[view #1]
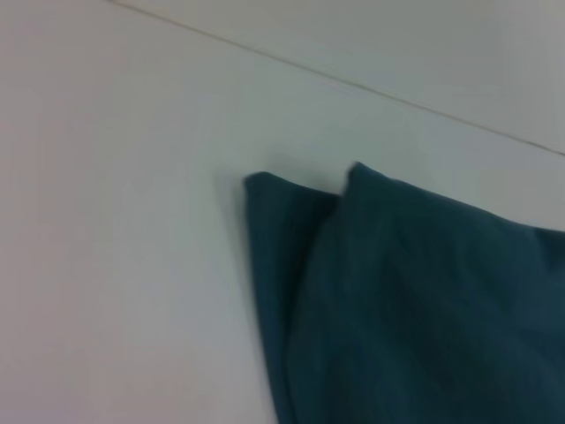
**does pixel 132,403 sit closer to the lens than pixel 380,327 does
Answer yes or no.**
Yes

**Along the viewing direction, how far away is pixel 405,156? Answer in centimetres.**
31.4

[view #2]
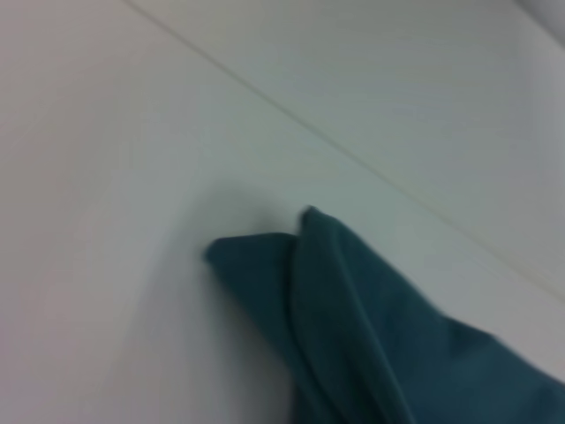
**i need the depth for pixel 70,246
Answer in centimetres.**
22.6

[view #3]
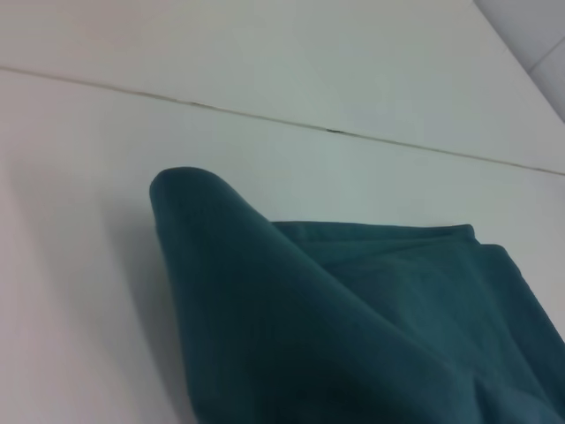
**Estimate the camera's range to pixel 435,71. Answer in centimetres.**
56.9

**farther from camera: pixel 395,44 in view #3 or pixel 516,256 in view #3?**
pixel 395,44 in view #3

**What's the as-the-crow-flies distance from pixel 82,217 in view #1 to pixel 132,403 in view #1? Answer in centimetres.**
7.2

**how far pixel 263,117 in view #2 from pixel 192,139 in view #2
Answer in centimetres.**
6.5

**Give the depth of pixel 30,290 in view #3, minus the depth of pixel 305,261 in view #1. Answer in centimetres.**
-3.9

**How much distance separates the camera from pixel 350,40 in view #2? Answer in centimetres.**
47.3

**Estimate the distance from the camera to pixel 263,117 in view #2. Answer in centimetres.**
34.7

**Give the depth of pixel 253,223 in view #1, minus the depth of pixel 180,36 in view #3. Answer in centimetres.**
-11.5

